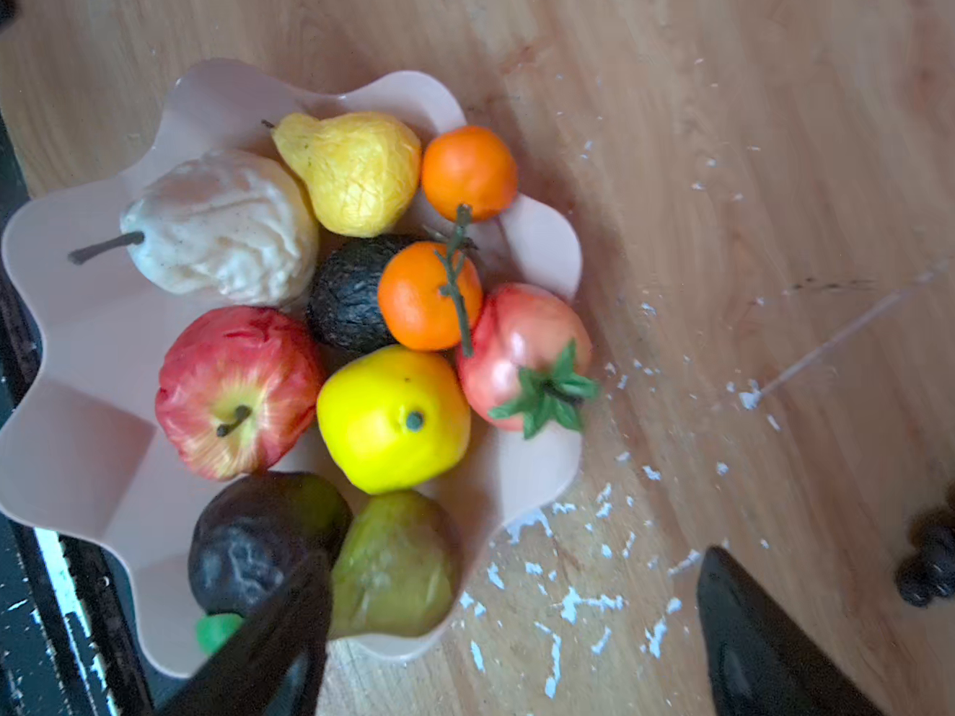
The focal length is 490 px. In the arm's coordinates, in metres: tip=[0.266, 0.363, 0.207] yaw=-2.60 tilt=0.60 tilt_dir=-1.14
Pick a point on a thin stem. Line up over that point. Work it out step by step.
Thin stem: at (131, 238)
Going straight down, the gripper lands at: (487, 442)
Gap right in the picture ≈ -0.125 m
Gap up in the picture ≈ 0.079 m
Picture right, in the arm's axes = (cos(yaw), sin(yaw)) = (cos(-2.60), sin(-2.60)) = (-0.857, -0.516)
Picture up, in the arm's axes = (-sin(yaw), cos(yaw)) = (0.516, -0.857)
Move = gap right * picture right + gap up * picture up = -0.125 * (-0.857, -0.516) + 0.079 * (0.516, -0.857) = (0.148, -0.003) m
Target = tip + move = (0.266, 0.363) + (0.148, -0.003) = (0.414, 0.360) m
Length of the move = sqrt(0.148^2 + (-0.003)^2) = 0.148 m
Lined up already (within 0.02 m)? 0.148 >= 0.02, so no
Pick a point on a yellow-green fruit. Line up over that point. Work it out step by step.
Yellow-green fruit: at (353, 154)
Going straight down, the gripper lands at: (487, 442)
Gap right in the picture ≈ -0.057 m
Gap up in the picture ≈ 0.118 m
Picture right, in the arm's axes = (cos(yaw), sin(yaw)) = (cos(-2.60), sin(-2.60)) = (-0.857, -0.516)
Picture up, in the arm's axes = (-sin(yaw), cos(yaw)) = (0.516, -0.857)
Move = gap right * picture right + gap up * picture up = -0.057 * (-0.857, -0.516) + 0.118 * (0.516, -0.857) = (0.110, -0.072) m
Target = tip + move = (0.266, 0.363) + (0.110, -0.072) = (0.376, 0.291) m
Length of the move = sqrt(0.110^2 + (-0.072)^2) = 0.131 m
Lined up already (within 0.02 m)? 0.131 >= 0.02, so no
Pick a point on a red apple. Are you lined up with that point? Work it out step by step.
Red apple: at (241, 373)
Going straight down, the gripper lands at: (487, 442)
Gap right in the picture ≈ -0.102 m
Gap up in the picture ≈ 0.034 m
Picture right, in the arm's axes = (cos(yaw), sin(yaw)) = (cos(-2.60), sin(-2.60)) = (-0.857, -0.516)
Picture up, in the arm's axes = (-sin(yaw), cos(yaw)) = (0.516, -0.857)
Move = gap right * picture right + gap up * picture up = -0.102 * (-0.857, -0.516) + 0.034 * (0.516, -0.857) = (0.105, 0.023) m
Target = tip + move = (0.266, 0.363) + (0.105, 0.023) = (0.371, 0.386) m
Length of the move = sqrt(0.105^2 + 0.023^2) = 0.107 m
Lined up (within 0.02 m)? 0.107 >= 0.02, so no
